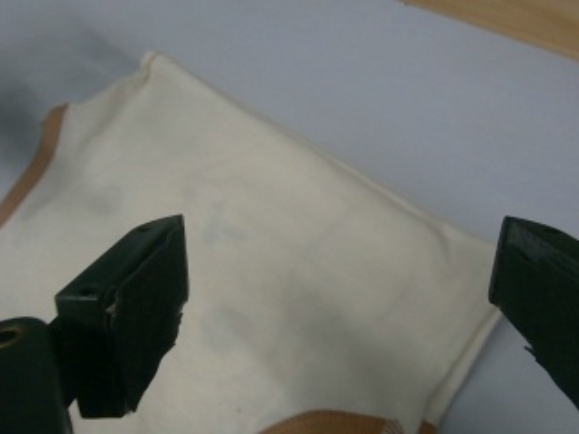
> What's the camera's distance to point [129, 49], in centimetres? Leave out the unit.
32.2
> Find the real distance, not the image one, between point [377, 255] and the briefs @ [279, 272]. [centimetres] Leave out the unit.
4.7
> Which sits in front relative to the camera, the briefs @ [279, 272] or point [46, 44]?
briefs @ [279, 272]
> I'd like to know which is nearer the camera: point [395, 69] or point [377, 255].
point [377, 255]
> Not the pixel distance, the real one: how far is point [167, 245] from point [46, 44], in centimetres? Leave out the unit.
36.5
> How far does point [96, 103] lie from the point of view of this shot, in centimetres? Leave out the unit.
28.9
